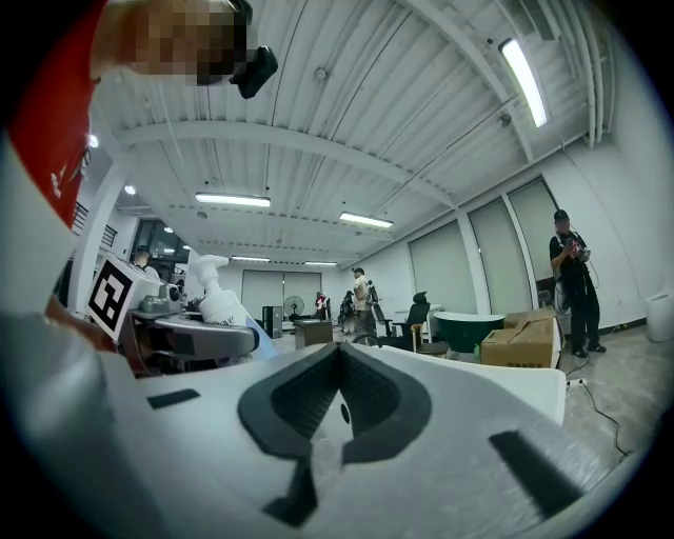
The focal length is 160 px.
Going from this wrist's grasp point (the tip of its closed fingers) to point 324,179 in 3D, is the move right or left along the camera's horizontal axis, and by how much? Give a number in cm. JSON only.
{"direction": "left", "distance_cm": 19.0}

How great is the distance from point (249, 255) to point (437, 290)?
5.432 metres

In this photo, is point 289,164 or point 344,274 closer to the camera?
point 289,164

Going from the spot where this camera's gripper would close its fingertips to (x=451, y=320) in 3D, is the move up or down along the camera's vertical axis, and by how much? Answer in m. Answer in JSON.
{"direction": "down", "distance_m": 0.869}

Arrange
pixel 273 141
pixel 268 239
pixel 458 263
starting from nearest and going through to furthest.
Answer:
pixel 273 141 < pixel 458 263 < pixel 268 239

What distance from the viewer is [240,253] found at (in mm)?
4633

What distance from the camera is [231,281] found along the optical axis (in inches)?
198.36

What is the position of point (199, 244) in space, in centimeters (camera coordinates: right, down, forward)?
(-439.6, -66.7, 412.9)

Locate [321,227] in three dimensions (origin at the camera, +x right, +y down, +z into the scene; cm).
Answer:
(-36.2, -88.1, 363.4)

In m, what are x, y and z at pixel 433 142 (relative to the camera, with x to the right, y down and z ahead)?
(1.280, -1.642, 1.613)

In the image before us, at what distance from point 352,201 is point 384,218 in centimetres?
104.3

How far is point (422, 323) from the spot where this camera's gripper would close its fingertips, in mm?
2260

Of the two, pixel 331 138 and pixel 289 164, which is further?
pixel 289 164

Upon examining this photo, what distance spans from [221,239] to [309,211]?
9.722ft

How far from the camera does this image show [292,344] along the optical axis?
4013mm

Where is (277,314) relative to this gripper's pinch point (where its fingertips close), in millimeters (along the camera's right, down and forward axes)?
(-2038, 1613, 5022)

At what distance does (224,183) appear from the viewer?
6.938 feet

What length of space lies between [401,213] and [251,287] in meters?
5.241

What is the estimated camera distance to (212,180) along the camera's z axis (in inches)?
78.00

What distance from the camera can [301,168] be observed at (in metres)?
2.095

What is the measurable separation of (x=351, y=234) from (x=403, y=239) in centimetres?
158.2

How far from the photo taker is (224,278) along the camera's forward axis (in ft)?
16.322

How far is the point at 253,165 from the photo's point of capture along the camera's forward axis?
1.911 meters

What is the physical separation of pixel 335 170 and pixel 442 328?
316.1cm

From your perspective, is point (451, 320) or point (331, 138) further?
point (451, 320)

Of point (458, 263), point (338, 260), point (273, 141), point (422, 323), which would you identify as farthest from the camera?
point (338, 260)

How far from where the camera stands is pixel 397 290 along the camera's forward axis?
14.469ft
